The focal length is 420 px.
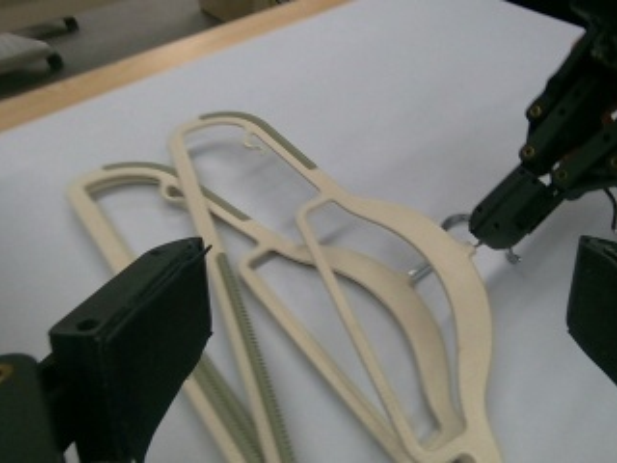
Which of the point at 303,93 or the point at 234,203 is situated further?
the point at 303,93

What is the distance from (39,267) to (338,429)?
213 mm

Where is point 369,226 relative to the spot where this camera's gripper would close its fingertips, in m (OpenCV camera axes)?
(0.022, -0.011, 0.172)

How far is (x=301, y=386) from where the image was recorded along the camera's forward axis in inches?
8.53

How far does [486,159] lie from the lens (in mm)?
322

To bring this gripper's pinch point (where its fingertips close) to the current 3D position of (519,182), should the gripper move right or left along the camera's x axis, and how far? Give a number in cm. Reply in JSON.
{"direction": "right", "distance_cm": 8.5}

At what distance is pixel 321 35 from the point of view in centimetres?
47.3

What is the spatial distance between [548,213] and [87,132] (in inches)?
14.21

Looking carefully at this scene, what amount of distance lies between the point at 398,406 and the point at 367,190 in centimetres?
15.7

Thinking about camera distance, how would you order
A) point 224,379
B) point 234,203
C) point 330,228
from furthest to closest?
point 234,203
point 330,228
point 224,379

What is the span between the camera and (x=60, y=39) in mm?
1853

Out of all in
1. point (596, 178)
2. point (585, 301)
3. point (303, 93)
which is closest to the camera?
point (585, 301)

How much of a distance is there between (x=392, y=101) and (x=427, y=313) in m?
0.222

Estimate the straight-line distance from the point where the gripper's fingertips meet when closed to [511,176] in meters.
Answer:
0.128

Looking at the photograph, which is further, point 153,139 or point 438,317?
point 153,139

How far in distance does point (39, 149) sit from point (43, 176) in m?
0.038

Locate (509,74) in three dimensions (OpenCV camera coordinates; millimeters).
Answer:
(202, -158, 401)

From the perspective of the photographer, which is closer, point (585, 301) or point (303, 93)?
point (585, 301)

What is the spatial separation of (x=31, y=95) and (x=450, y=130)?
16.55 inches

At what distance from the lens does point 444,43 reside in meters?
0.449

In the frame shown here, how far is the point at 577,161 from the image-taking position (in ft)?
0.586

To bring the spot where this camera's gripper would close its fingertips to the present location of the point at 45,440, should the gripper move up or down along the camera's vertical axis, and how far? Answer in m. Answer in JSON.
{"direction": "down", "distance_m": 0.017}

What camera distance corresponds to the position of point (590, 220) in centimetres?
27.4

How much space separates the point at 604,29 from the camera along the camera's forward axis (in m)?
0.172

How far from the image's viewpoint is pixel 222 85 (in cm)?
41.2

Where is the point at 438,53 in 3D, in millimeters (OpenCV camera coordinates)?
(140, -192, 437)

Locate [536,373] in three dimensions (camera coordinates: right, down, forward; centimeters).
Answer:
(12.1, 7.5, 21.1)
